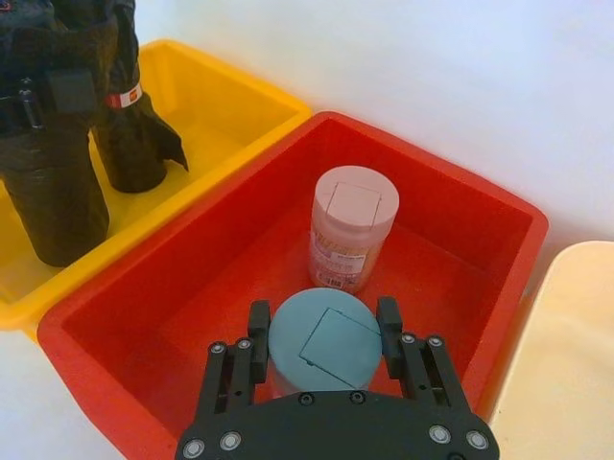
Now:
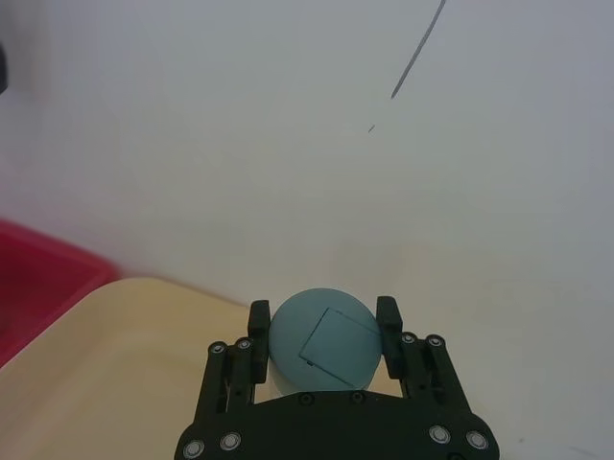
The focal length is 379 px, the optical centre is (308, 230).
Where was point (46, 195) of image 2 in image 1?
[458, 100]
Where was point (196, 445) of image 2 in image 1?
on the gripper
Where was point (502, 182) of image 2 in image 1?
out of view
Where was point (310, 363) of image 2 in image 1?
moved
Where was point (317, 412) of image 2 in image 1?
on the gripper
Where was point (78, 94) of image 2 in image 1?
out of view
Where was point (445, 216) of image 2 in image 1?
out of view
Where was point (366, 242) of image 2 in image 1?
out of view
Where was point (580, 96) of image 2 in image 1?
out of view
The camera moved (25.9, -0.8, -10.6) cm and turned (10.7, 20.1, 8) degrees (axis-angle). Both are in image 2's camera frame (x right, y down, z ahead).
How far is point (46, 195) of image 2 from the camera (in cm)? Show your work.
Same point in image 1: (458, 100)
Lens distortion: small
With the camera's turn undone = (458, 100) rotated by (-10.7, -20.1, -8) degrees = (302, 173)
Disparity in x = 302 - 46 = 256 px
Pixels from centre = 302 - 308 = -6 px
Depth = (focal length * move right - pixels from centre * move ahead) / disparity = (379 * 25.9 - (-6) * (-10.6)) / 256 = (9816.1 - 63.6) / 256 = 9752.5 / 256 = 38.1 cm
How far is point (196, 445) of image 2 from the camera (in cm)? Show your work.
Same point in image 1: it moves with the camera, so can't triangulate
Depth by eye: about 9.6 cm
